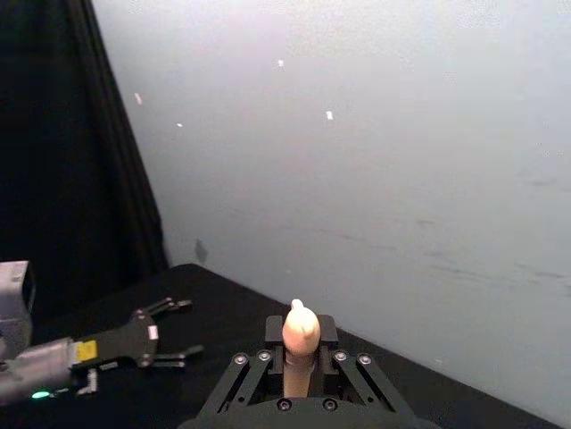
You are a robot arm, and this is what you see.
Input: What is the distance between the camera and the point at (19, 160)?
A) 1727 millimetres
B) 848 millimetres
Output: B)
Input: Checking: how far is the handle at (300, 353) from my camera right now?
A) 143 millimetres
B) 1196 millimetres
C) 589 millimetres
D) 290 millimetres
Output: A)
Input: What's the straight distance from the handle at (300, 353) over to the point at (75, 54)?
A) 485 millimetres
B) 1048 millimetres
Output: B)
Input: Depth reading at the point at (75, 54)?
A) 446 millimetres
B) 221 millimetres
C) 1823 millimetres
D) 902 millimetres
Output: D)
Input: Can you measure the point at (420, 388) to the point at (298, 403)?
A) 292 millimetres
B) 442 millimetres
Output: B)
